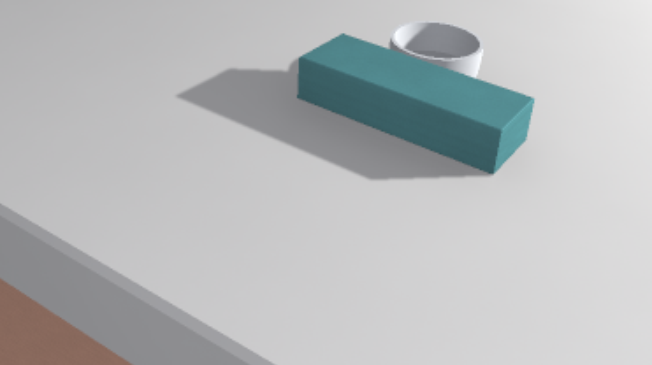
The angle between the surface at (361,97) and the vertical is 0 degrees.
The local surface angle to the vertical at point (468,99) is 90 degrees.
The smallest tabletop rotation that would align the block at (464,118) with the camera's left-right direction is 35 degrees.
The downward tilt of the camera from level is 35 degrees.
